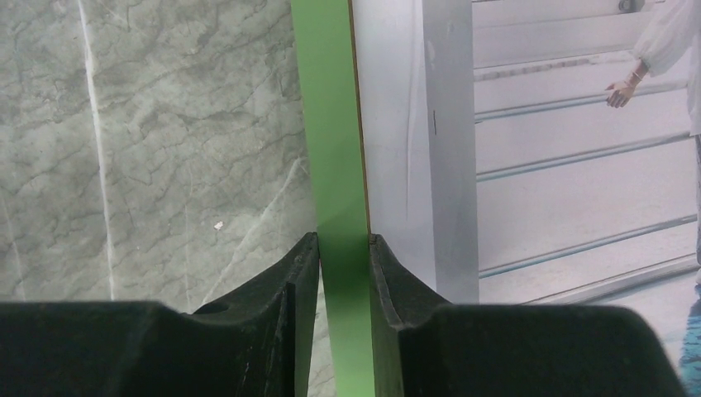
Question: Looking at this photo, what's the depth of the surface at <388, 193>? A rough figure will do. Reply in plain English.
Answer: Relative to the camera, the surface at <388, 193> sits at a depth of 14 cm.

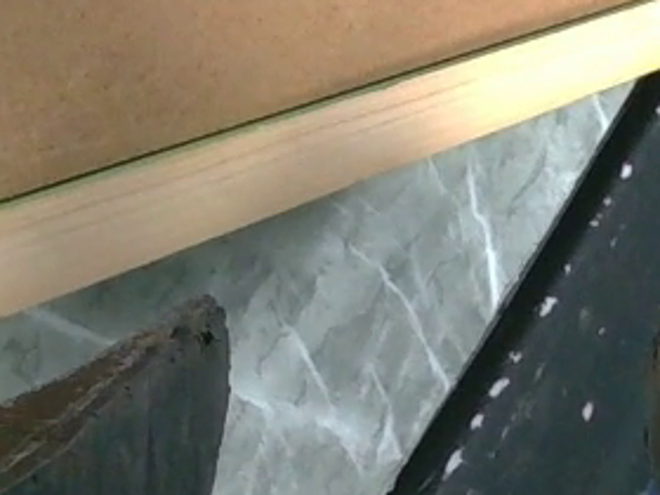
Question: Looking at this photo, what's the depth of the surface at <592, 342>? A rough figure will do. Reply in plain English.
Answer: Relative to the camera, the surface at <592, 342> sits at a depth of 24 cm.

